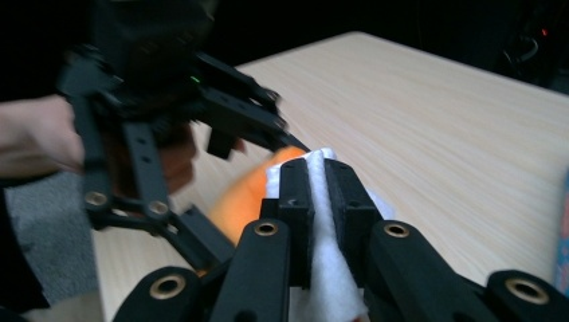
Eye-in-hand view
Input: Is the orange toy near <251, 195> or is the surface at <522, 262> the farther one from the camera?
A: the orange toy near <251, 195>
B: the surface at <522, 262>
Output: B
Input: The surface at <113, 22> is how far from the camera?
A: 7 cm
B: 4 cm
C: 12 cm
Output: C
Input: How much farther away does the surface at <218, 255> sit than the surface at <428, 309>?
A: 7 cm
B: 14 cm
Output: A
